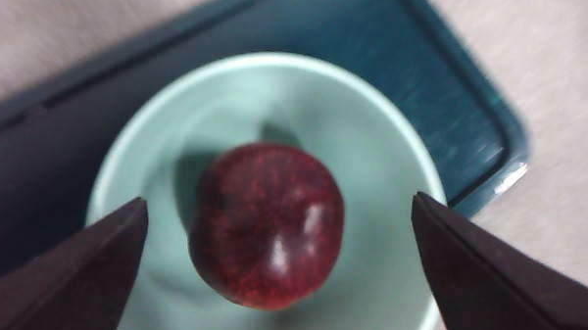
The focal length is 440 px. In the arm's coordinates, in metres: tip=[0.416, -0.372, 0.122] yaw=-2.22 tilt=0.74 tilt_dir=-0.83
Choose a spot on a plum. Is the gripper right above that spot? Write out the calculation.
Plum: pixel (267, 224)
Going straight down, the gripper lands at: (271, 218)
Gap right in the image: about -0.002 m
Gap up in the image: about -0.001 m
Image right, in the arm's axes = (cos(yaw), sin(yaw)) = (cos(-2.22), sin(-2.22)) = (-0.605, -0.797)
Image up, in the arm's axes = (-sin(yaw), cos(yaw)) = (0.797, -0.605)
Move = gap right * image right + gap up * image up = -0.002 * (-0.605, -0.797) + (-0.001) * (0.797, -0.605) = (0.000, 0.002) m
Goal = tip + move = (0.416, -0.372) + (0.000, 0.002) = (0.416, -0.370) m
Distance to move = sqrt(0.000^2 + 0.002^2) = 0.002 m
Lined up (within 0.02 m)? 0.002 < 0.02, so yes
